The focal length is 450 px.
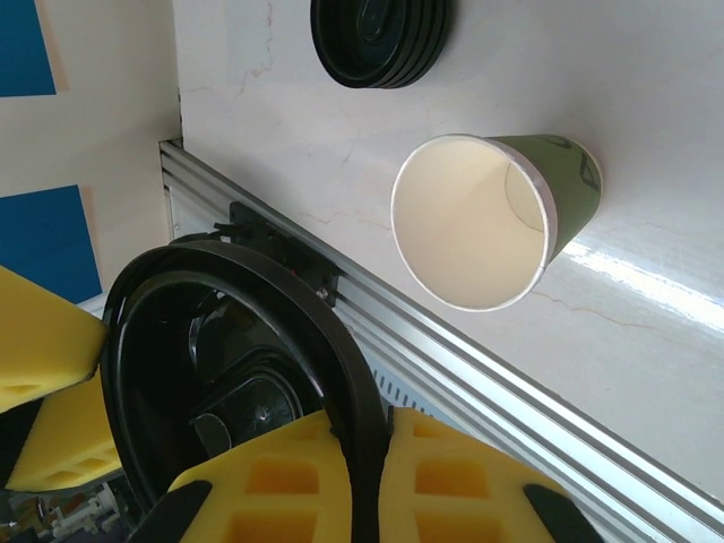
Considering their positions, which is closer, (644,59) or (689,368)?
(644,59)

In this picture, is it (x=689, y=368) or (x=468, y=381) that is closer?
(x=689, y=368)

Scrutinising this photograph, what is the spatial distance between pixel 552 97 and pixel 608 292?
126mm

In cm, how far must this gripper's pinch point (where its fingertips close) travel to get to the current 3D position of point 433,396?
35.3

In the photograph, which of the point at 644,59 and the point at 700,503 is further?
the point at 700,503

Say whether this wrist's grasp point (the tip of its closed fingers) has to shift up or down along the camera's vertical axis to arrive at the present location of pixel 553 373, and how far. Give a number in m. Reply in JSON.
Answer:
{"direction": "down", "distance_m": 0.042}

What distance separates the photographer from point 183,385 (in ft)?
0.448

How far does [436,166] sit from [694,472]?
9.99 inches

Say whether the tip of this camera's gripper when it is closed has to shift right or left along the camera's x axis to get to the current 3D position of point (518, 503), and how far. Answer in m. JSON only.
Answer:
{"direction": "right", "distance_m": 0.019}

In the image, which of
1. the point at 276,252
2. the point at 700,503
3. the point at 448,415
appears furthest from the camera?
the point at 276,252

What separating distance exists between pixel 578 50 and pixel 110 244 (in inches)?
27.56

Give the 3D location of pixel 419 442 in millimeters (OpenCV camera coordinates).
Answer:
(10, 29, 74)

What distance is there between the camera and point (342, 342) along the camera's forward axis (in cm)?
8.0

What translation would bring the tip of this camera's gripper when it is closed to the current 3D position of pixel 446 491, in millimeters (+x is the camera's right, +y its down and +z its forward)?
(12, 1, -24)

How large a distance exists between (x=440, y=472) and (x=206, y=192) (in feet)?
2.029

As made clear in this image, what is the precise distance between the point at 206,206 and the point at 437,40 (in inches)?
17.70

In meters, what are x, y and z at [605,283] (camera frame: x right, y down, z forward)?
(0.157, 0.007, 0.281)

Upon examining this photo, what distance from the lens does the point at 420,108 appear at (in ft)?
1.104

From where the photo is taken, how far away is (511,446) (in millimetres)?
380

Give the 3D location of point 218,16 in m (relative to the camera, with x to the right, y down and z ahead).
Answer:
(-0.154, -0.278, 0.480)

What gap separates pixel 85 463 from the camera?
14.4cm

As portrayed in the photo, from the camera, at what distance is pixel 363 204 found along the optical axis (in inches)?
16.27

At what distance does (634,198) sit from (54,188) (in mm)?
686

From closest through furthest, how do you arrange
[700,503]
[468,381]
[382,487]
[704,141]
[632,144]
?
[382,487] → [704,141] → [632,144] → [700,503] → [468,381]

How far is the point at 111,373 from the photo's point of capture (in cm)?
12.7

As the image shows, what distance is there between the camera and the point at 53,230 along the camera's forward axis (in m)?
0.636

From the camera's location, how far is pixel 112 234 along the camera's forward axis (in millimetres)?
702
